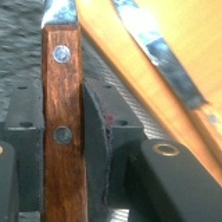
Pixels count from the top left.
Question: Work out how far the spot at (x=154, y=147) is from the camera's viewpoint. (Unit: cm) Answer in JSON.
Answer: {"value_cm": 8.4}

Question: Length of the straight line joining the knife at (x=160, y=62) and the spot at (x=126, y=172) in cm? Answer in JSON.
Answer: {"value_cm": 11.9}

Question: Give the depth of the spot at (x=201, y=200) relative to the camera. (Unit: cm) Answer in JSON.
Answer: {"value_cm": 6.6}

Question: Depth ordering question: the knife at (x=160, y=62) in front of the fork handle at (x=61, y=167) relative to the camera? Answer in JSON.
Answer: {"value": false}

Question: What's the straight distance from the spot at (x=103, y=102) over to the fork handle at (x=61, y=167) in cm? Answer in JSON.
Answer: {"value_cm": 2.5}

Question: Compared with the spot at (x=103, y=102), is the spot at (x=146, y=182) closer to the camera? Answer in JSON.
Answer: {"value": true}

